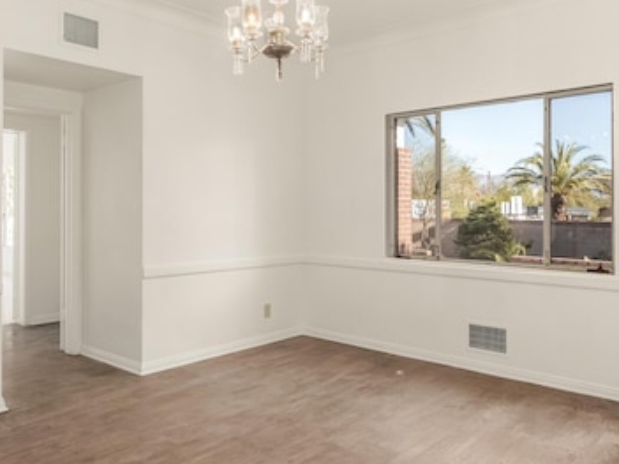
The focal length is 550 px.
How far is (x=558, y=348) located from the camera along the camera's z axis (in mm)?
4409

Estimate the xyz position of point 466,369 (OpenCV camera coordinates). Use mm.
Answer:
(1318, 1160, 4845)

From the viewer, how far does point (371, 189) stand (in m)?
5.48

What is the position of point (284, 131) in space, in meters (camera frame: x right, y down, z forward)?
(-0.27, -1.06, 5.74)

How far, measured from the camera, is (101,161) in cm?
485

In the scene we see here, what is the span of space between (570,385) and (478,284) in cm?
99

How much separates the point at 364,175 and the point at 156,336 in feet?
8.22

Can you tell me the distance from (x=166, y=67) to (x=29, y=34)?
3.85ft

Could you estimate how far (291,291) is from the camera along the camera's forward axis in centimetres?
593

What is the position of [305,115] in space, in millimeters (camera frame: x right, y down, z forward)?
(-50, -1272, 5977)

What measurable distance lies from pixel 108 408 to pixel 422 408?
7.09 feet

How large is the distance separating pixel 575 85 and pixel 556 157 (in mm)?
563

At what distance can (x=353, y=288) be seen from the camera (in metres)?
5.63

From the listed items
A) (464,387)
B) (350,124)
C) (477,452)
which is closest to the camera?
(477,452)

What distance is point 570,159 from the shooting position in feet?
14.5

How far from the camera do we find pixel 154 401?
3926 millimetres

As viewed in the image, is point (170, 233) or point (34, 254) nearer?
point (170, 233)

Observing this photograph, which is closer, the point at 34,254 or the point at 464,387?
the point at 464,387

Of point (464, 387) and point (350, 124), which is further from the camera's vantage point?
point (350, 124)

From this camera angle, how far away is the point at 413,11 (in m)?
4.74

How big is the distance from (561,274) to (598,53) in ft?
5.41

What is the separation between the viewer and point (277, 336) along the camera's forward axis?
5.76 meters

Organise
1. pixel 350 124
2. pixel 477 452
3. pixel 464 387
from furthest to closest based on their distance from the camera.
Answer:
pixel 350 124 > pixel 464 387 > pixel 477 452
